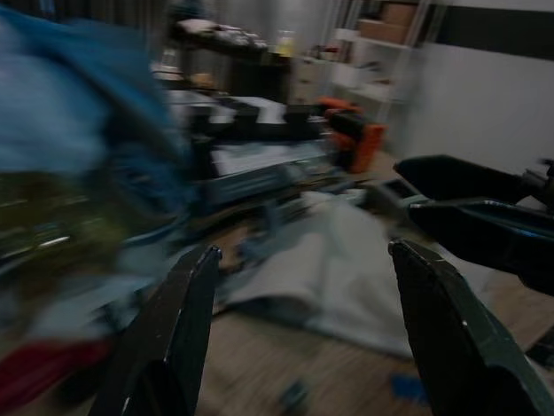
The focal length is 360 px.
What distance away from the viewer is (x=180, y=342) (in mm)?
71

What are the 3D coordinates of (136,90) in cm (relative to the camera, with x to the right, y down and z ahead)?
(-10.7, -9.0, 27.4)

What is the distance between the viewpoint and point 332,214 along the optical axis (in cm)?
36.1

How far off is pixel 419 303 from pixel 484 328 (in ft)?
0.071

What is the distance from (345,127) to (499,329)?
0.556 meters

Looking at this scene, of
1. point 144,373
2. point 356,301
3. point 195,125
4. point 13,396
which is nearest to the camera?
point 144,373

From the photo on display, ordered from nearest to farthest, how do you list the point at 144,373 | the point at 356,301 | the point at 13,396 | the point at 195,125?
the point at 144,373 < the point at 13,396 < the point at 356,301 < the point at 195,125

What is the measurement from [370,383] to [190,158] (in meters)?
0.230

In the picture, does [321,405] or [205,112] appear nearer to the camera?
[321,405]

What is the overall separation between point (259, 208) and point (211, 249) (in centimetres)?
23.6

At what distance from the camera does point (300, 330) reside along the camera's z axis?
9.27 inches

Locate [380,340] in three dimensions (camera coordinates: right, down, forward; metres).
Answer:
(0.070, 0.089, 0.243)

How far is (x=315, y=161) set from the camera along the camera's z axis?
1.252ft

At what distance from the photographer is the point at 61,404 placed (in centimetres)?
18.1

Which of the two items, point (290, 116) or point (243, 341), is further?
point (290, 116)

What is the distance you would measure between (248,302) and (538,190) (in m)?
0.187

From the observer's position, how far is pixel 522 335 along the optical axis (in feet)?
0.879

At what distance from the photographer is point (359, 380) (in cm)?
20.9

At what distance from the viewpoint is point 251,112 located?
1.301 ft

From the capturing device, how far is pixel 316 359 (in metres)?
0.216

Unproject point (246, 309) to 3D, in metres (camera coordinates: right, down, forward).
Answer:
(-0.020, 0.068, 0.244)

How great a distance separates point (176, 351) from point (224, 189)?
260 millimetres

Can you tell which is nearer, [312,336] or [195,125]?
[312,336]
